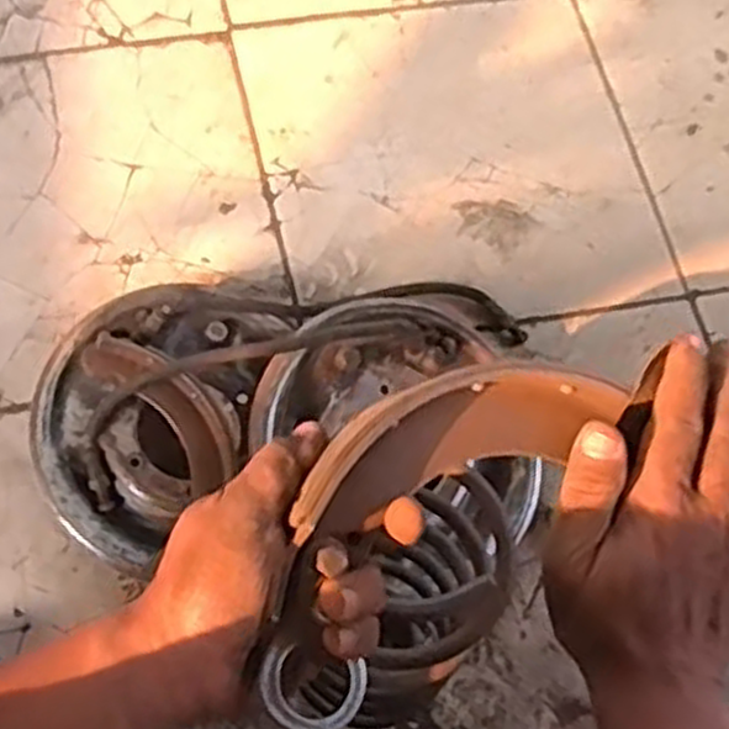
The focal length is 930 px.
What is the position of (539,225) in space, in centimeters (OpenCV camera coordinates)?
(17.9, -14.2, 104.1)

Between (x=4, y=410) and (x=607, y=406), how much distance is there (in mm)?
618

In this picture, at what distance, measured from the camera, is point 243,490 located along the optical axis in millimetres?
359

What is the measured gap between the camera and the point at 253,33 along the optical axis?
1092 mm

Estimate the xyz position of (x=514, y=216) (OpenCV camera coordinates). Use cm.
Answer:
(15.4, -15.1, 104.0)

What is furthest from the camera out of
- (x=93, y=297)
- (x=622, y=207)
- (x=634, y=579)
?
(x=622, y=207)

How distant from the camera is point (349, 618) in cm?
34.8

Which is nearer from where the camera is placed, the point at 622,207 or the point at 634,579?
the point at 634,579

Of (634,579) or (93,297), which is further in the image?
(93,297)

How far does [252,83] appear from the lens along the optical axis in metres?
1.060

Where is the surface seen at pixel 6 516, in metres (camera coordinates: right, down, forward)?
(-0.327, 0.138, 0.812)

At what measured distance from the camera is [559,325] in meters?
0.999

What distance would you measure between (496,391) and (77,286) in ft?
2.044

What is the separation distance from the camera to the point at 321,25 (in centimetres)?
110.8

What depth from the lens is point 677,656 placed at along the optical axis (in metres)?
0.394

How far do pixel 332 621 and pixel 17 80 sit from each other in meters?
0.869

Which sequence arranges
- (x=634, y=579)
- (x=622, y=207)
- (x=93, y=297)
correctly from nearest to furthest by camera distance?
(x=634, y=579) < (x=93, y=297) < (x=622, y=207)

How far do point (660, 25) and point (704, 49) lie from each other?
0.058 meters

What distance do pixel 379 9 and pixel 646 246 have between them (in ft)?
1.336

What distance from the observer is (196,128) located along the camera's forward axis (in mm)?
1027

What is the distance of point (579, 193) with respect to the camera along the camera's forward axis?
3.486 feet

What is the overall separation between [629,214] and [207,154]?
0.452 meters

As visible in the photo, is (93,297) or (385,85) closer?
(93,297)
